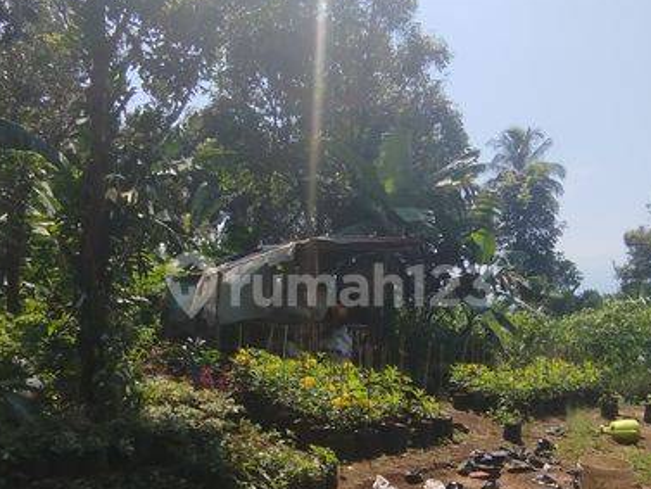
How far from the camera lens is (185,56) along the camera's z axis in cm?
961

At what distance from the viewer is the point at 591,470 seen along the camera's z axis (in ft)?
17.2

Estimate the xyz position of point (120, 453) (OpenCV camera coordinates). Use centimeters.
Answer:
(-181, 184, 512)

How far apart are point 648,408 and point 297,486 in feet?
26.0

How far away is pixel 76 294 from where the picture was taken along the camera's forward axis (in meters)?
6.19

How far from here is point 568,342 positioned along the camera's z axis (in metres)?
14.5

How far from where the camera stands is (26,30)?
1671 centimetres

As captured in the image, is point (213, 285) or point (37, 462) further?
point (213, 285)

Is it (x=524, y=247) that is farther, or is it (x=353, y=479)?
(x=524, y=247)

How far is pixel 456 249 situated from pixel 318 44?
7995 mm

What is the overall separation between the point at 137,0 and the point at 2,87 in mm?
8800

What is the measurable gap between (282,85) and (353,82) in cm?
219

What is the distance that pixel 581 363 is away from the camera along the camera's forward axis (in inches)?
546

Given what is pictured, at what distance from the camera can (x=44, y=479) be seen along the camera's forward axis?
15.2 feet

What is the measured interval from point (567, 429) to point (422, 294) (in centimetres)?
475

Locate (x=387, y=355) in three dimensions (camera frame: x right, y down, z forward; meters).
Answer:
(1.30, 2.31, 12.20)

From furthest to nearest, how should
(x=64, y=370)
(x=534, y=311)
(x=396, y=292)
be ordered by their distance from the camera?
(x=534, y=311) → (x=396, y=292) → (x=64, y=370)

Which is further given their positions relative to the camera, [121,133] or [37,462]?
[121,133]

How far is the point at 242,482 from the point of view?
490 cm

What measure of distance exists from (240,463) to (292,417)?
204 cm

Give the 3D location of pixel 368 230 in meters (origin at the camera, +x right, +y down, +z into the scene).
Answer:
(1.07, -0.32, 14.69)

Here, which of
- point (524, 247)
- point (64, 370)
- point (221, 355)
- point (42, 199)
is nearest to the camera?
point (64, 370)

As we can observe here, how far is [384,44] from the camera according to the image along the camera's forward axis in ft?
62.4
